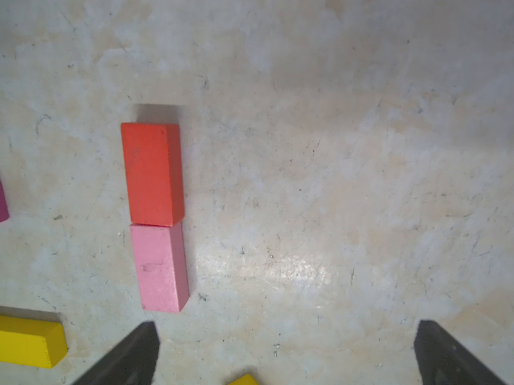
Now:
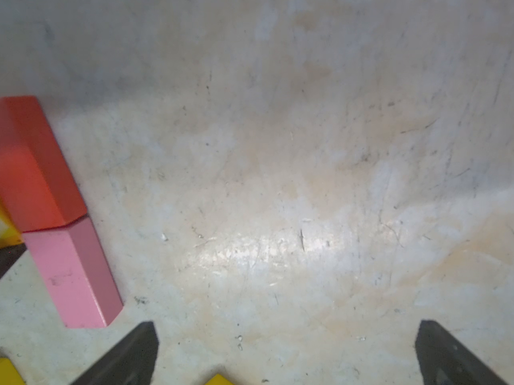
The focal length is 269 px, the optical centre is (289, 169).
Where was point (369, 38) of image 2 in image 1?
[439, 148]
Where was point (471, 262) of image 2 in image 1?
[476, 321]
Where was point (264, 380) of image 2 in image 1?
out of view
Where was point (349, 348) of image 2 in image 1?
[366, 372]
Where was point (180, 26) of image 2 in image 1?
[307, 106]
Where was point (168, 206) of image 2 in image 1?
[253, 228]
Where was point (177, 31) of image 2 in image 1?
[303, 109]
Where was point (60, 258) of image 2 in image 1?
[158, 251]
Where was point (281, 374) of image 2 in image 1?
[303, 384]
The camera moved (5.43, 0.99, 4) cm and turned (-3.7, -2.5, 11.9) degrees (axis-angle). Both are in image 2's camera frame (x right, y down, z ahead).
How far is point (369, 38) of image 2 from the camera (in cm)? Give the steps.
In image 1: (439, 148)
Lens distortion: small, but non-square pixels can throw off triangulation
Depth by eye ~ 10.7 cm
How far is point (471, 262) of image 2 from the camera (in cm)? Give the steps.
In image 1: (476, 321)
Lens distortion: small, but non-square pixels can throw off triangulation
Depth by eye ~ 13.4 cm
